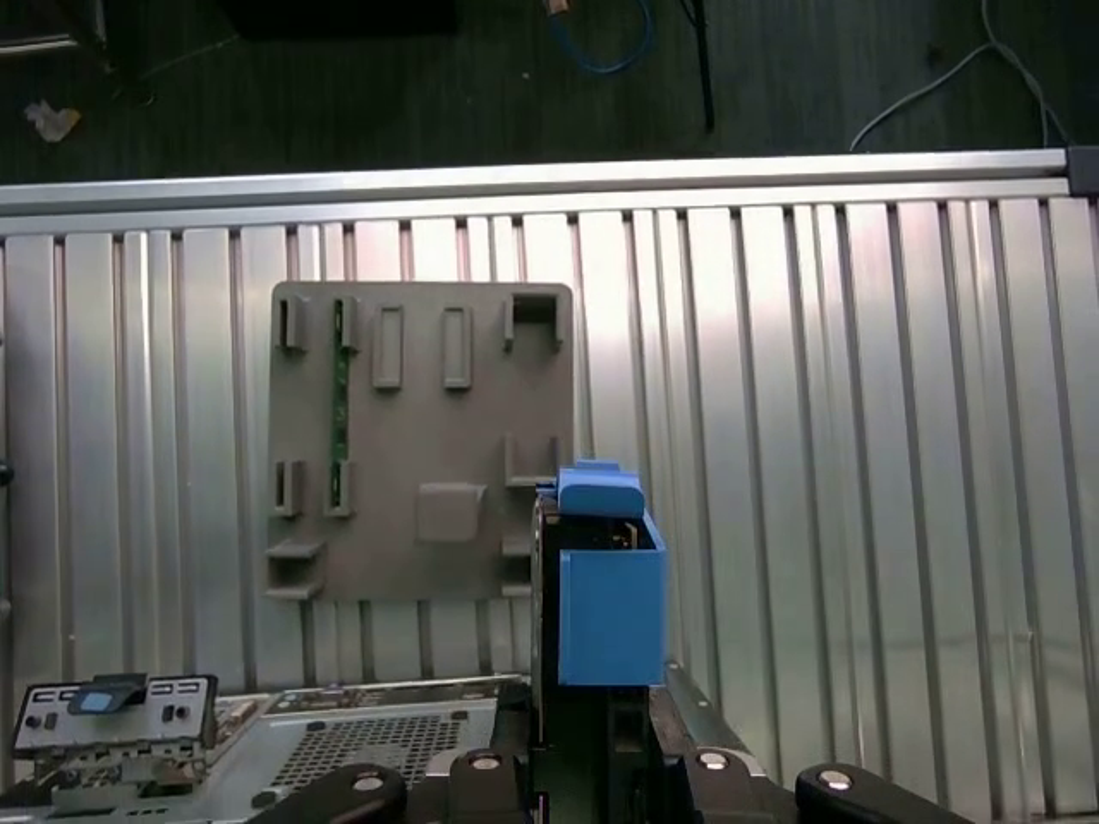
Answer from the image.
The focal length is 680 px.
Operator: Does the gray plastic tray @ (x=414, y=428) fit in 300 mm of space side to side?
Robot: yes
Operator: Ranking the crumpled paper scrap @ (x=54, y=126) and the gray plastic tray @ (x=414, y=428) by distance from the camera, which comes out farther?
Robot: The more distant is the crumpled paper scrap.
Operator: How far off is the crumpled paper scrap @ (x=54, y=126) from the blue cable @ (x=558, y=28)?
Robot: It comes to 988 mm.
